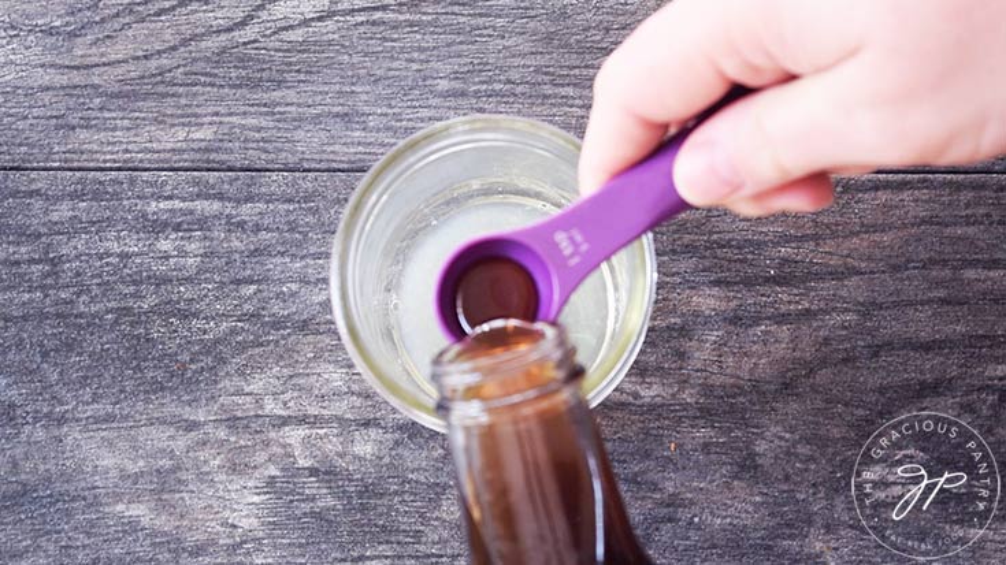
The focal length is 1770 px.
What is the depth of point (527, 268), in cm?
40.3
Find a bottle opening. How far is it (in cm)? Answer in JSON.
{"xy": [505, 363], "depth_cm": 37.3}
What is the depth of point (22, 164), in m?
0.476
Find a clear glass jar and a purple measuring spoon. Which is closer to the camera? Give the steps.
Clear glass jar: at (456, 212), depth ≈ 46.4 cm
Purple measuring spoon: at (578, 233), depth ≈ 39.4 cm
Depths: 39.4 < 46.4
Answer: purple measuring spoon
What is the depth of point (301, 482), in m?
0.473
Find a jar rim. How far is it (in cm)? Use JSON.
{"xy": [351, 253], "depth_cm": 43.7}
